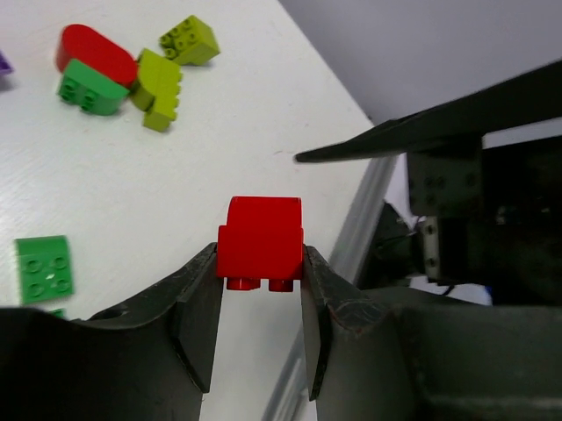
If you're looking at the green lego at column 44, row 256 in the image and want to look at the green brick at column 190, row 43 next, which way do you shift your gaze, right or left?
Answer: Right
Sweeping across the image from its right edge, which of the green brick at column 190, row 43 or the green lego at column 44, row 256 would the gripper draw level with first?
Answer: The green brick
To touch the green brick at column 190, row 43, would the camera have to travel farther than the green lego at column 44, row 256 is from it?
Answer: Yes
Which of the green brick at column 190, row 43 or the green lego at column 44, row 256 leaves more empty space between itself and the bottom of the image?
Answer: The green brick
